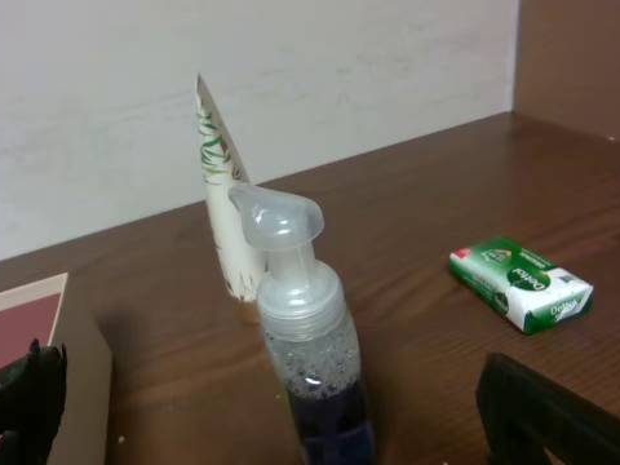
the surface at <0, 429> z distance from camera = 2.7 inches
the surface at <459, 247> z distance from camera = 16.5 inches
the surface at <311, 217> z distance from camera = 7.2 inches
